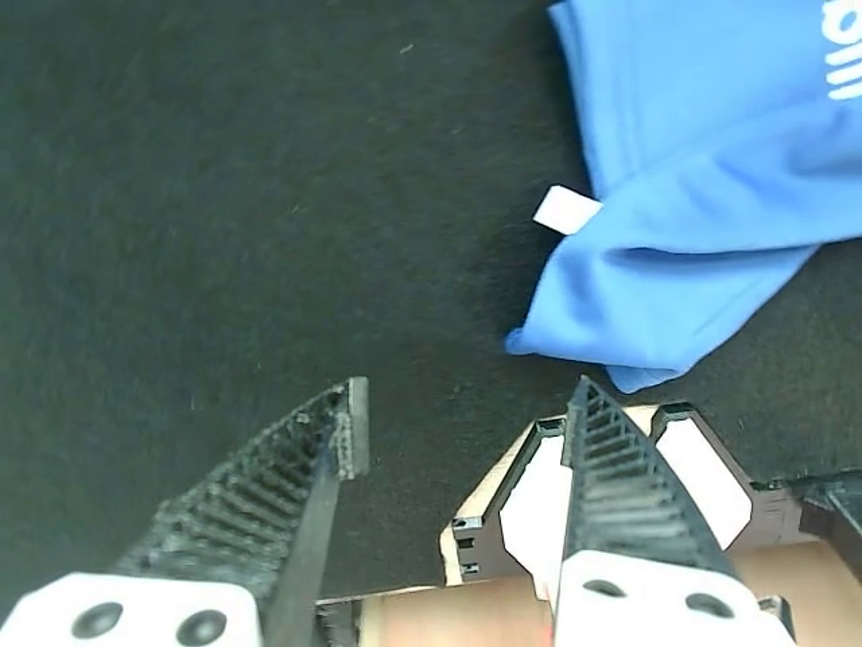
**Tell me how wide the small white label is. Reply in plain English.**
I'd put it at 19 mm.

**I want to know how far the small white label is from the camera. Reply in plain English.**
The camera is 233 mm from the small white label.

